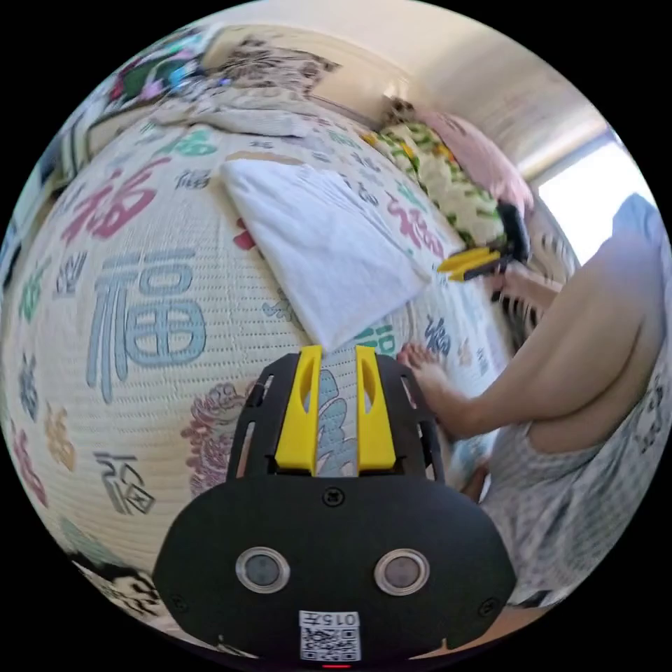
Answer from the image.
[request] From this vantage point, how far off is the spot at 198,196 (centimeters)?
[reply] 21.0 cm
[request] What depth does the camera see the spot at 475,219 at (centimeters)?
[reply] 68.9 cm
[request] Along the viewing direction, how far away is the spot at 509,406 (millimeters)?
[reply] 254 mm
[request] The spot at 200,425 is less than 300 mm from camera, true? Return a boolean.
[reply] True
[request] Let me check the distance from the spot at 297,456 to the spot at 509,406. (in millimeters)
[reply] 374 mm
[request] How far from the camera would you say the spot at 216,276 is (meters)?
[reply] 0.198 m
